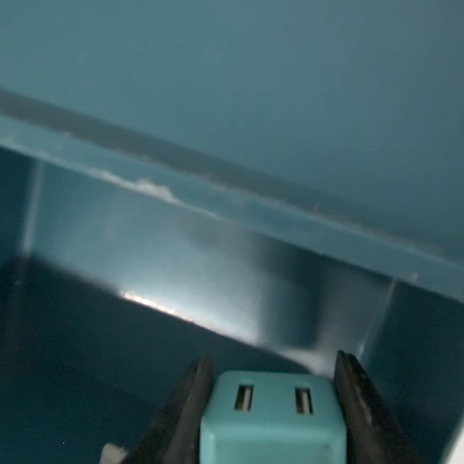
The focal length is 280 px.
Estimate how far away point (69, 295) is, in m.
0.140
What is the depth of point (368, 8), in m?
0.054
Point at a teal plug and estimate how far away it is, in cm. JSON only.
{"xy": [273, 415], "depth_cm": 6.8}
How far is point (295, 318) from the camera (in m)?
0.132
